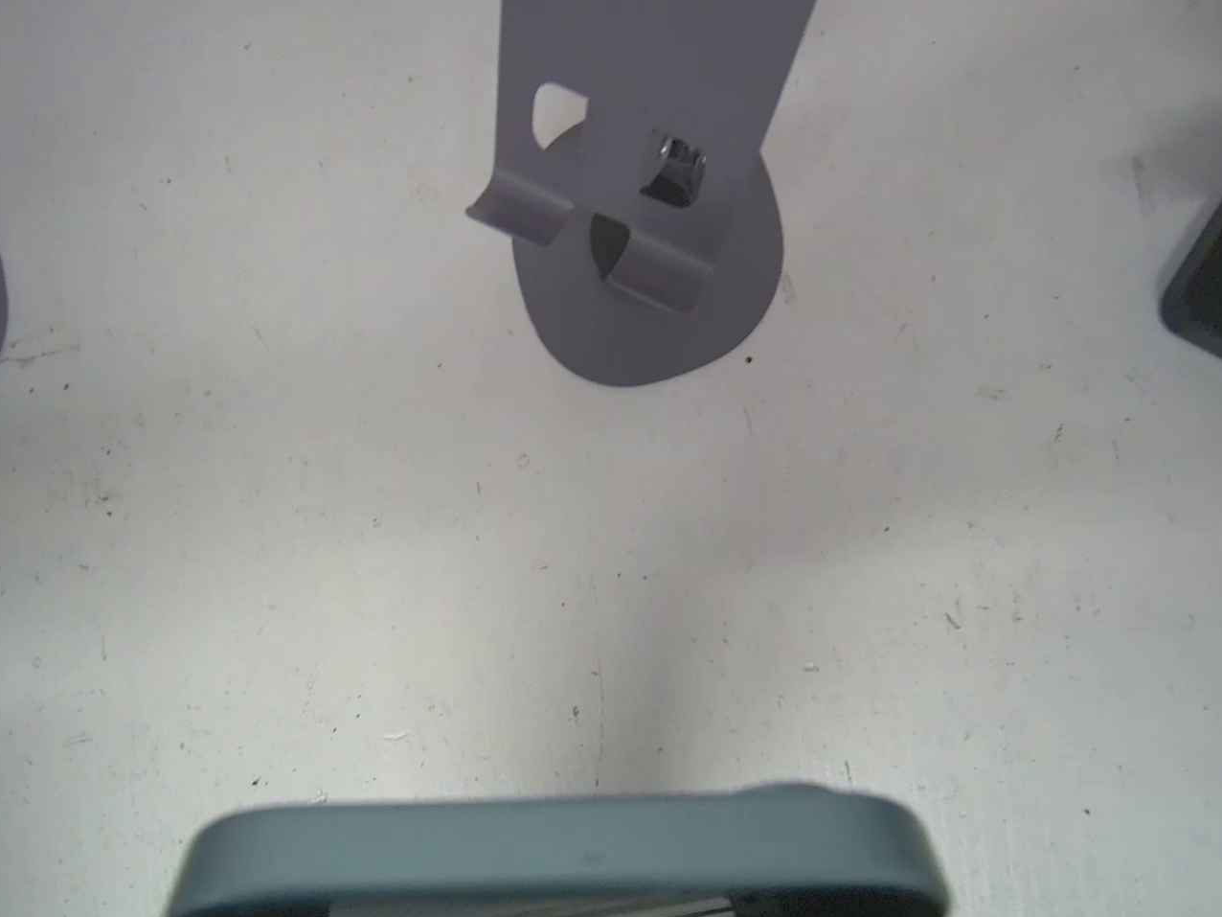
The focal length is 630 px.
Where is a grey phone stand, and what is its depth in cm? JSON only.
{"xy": [652, 15], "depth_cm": 11.2}
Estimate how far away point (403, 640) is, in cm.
21.7
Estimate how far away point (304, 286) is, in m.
0.223
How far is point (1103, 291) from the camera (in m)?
0.180
